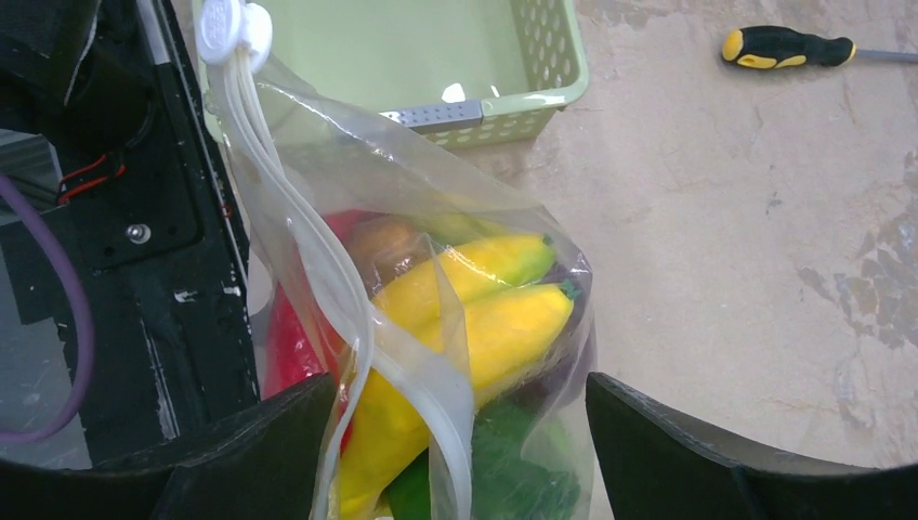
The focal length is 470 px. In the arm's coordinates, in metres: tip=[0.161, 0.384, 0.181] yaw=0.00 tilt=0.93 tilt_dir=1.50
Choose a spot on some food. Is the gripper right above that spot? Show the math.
Food: pixel (517, 319)
Going straight down, the gripper lands at: (439, 368)
Error right in the picture ≈ 0.020 m
Error up in the picture ≈ 0.020 m
Picture right, in the arm's axes = (cos(yaw), sin(yaw)) = (cos(0.00), sin(0.00)) = (1.000, 0.000)
Picture up, in the arm's axes = (-sin(yaw), cos(yaw)) = (0.000, 1.000)
Move = error right × picture right + error up × picture up = 0.020 × (1.000, 0.000) + 0.020 × (0.000, 1.000) = (0.020, 0.020) m
Target = tip + move = (0.161, 0.384) + (0.020, 0.020) = (0.181, 0.404) m
Length of the move = √(0.020² + 0.020²) = 0.028 m
Lined up (within 0.02 m)? 0.028 ≥ 0.02, so no
